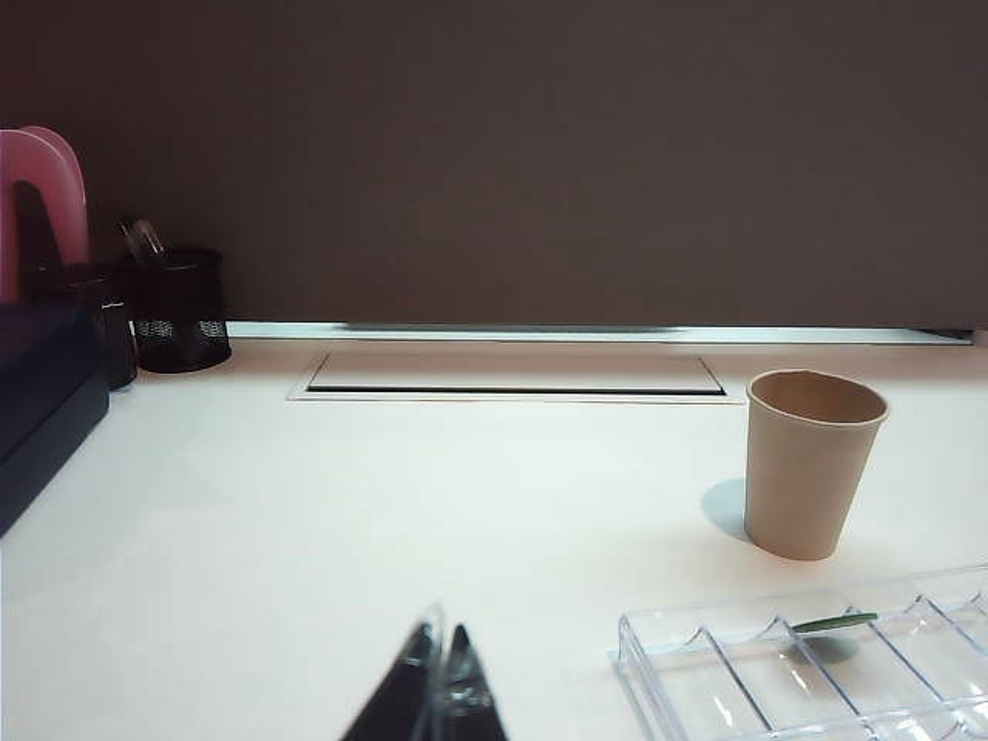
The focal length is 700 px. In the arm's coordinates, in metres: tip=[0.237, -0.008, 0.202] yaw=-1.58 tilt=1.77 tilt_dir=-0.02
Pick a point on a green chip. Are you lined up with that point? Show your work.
Green chip: pixel (834, 622)
Going straight down, the gripper lands: below the image
Offset right in the image ~ 0.152 m
Offset up in the image ~ 0.190 m
Image right, in the arm's axes = (cos(yaw), sin(yaw)) = (cos(-1.58), sin(-1.58)) = (-0.009, -1.000)
Image up, in the arm's axes = (-sin(yaw), cos(yaw)) = (1.000, -0.009)
Move = offset right * image right + offset up * image up = 0.152 * (-0.009, -1.000) + 0.190 * (1.000, -0.009) = (0.189, -0.154) m
Goal = tip + move = (0.237, -0.008) + (0.189, -0.154) = (0.426, -0.162) m
Distance to move = sqrt(0.189**2 + (-0.154)**2) = 0.244 m
Lined up (within 0.02 m)? 0.244 >= 0.02, so no
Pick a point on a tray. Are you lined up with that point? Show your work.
Tray: pixel (664, 655)
Going straight down, the gripper lands: below the image
Offset right in the image ~ 0.077 m
Offset up in the image ~ 0.194 m
Image right, in the arm's axes = (cos(yaw), sin(yaw)) = (cos(-1.58), sin(-1.58)) = (-0.009, -1.000)
Image up, in the arm's axes = (-sin(yaw), cos(yaw)) = (1.000, -0.009)
Move = offset right * image right + offset up * image up = 0.077 * (-0.009, -1.000) + 0.194 * (1.000, -0.009) = (0.193, -0.079) m
Goal = tip + move = (0.237, -0.008) + (0.193, -0.079) = (0.430, -0.087) m
Distance to move = sqrt(0.193**2 + (-0.079)**2) = 0.209 m
Lined up (within 0.02 m)? 0.209 >= 0.02, so no
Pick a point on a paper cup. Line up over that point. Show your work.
Paper cup: pixel (809, 465)
Going straight down, the gripper lands: below the image
Offset right in the image ~ 0.165 m
Offset up in the image ~ 0.261 m
Image right, in the arm's axes = (cos(yaw), sin(yaw)) = (cos(-1.58), sin(-1.58)) = (-0.009, -1.000)
Image up, in the arm's axes = (-sin(yaw), cos(yaw)) = (1.000, -0.009)
Move = offset right * image right + offset up * image up = 0.165 * (-0.009, -1.000) + 0.261 * (1.000, -0.009) = (0.260, -0.167) m
Goal = tip + move = (0.237, -0.008) + (0.260, -0.167) = (0.497, -0.175) m
Distance to move = sqrt(0.260**2 + (-0.167)**2) = 0.309 m
Already lined up (within 0.02 m)? 0.309 >= 0.02, so no
